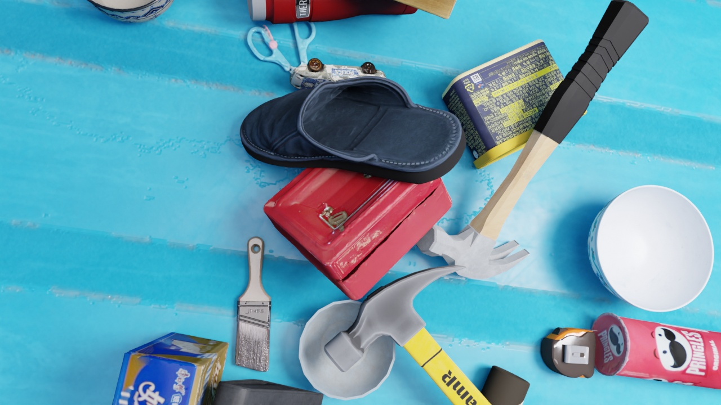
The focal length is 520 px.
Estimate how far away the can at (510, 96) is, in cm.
62.6
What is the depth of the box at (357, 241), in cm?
55.0
